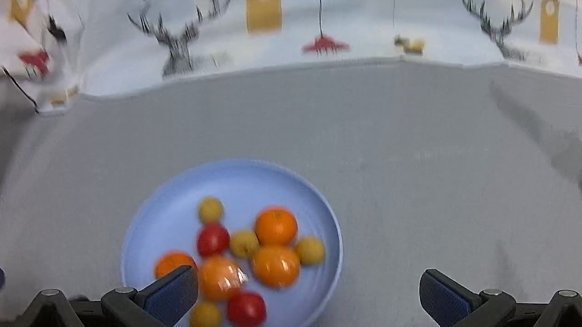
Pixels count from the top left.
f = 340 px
Judging by the image, how wide do you think the similar yellow fruit near (311, 249) is, in millimetres? Tell me briefly. -> I'd put it at 23 mm.
How far away does the similar yellow fruit near (311, 249) sit from the point where this was shot, in millimetres? Tell me briefly. -> It's roughly 280 mm from the lens.
